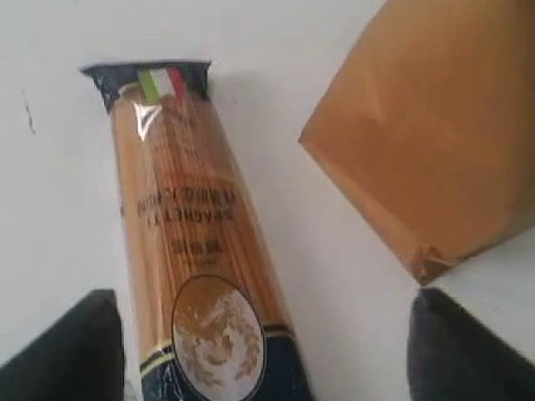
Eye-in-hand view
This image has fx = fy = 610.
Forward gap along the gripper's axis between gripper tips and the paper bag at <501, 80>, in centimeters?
13.0
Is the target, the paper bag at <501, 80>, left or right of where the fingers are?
right
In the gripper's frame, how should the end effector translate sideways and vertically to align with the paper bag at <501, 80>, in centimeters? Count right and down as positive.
8.9, -2.0
